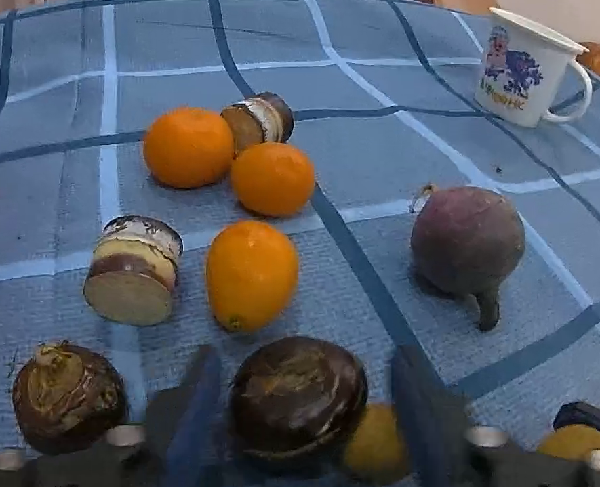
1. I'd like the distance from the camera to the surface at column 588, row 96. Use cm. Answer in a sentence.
Measured from the camera, the surface at column 588, row 96 is 30.2 cm away.
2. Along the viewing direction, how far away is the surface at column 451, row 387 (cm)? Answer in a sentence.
The surface at column 451, row 387 is at a depth of 14.5 cm.
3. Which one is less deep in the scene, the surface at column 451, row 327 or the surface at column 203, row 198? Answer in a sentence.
For the surface at column 451, row 327 versus the surface at column 203, row 198, closer to the camera is the surface at column 451, row 327.
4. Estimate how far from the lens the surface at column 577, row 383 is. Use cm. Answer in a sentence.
Relative to the camera, the surface at column 577, row 383 sits at a depth of 14.9 cm.
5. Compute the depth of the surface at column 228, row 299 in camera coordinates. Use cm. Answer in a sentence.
The surface at column 228, row 299 sits 13.8 cm from the camera.
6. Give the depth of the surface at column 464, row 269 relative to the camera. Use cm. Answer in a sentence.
The image puts the surface at column 464, row 269 at a depth of 15.6 cm.
